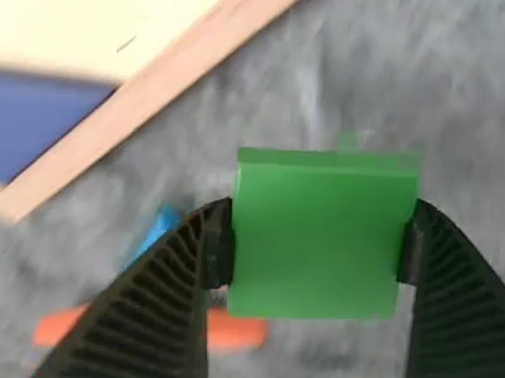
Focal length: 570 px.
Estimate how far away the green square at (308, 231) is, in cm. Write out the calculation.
True size ≈ 3.6 cm
Endpoints: (233, 228), (402, 236)
Size in pixels = √((402 − 233)² + (236 − 228)²) = 169 px
Depth = focal length × true size ÷ size in pixels = 570 × 3.6 ÷ 169 = 12.1 cm
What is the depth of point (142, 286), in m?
0.097
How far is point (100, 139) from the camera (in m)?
0.152
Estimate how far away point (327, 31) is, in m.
0.141
